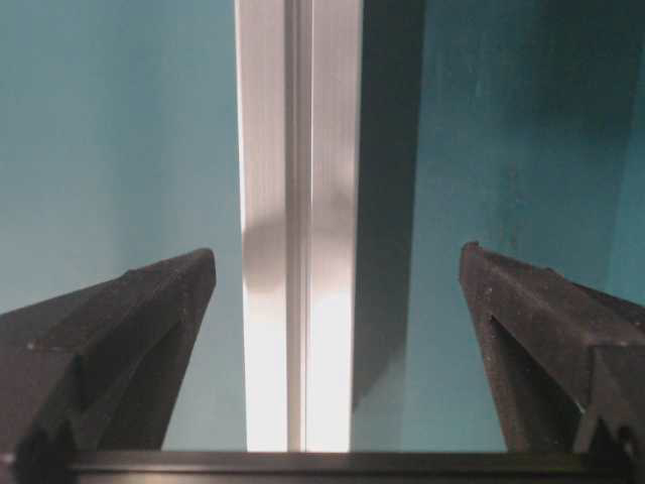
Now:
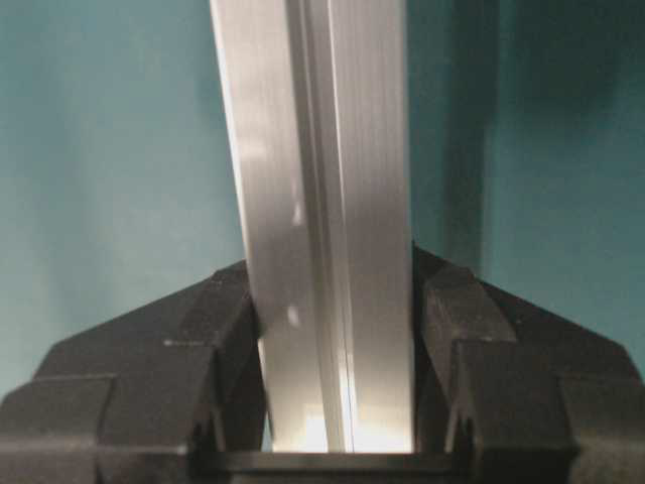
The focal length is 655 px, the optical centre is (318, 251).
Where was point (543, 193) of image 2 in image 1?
[593, 206]
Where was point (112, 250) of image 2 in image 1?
[177, 216]
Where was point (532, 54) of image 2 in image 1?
[597, 74]
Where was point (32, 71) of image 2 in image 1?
[132, 35]
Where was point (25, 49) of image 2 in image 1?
[129, 14]
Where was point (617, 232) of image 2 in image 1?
out of view
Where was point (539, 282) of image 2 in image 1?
hidden
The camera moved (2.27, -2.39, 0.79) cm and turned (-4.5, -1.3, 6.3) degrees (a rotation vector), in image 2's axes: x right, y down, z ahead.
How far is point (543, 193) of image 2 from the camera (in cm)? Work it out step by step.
Same point in image 1: (593, 206)
Lens distortion: small
Corrected for the turn = (593, 206) rotated by (4.5, 1.3, -6.3) degrees = (604, 122)
Disparity in y = 122 - 193 = -71 px
Pixels from centre = 122 - 251 = -129 px
Depth = (focal length * move down - pixels from centre * move ahead) / disparity = (655 * (-2.39) - (-129) * 0.79) / (-71) = (-1565.45 - (-101.91)) / (-71) = -1463.54 / (-71) = 20.6 cm
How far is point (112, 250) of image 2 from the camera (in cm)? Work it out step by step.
Same point in image 1: (177, 216)
Lens distortion: small
Corrected for the turn = (177, 216) rotated by (4.5, 1.3, -6.3) degrees = (186, 179)
Disparity in x = 186 - 112 = 74 px
Pixels from centre = 186 - 318 = -132 px
Depth = (focal length * move right - pixels from centre * move ahead) / disparity = (655 * 2.27 - (-132) * 0.79) / 74 = (1486.85 - (-104.28)) / 74 = 1591.13 / 74 = 21.5 cm
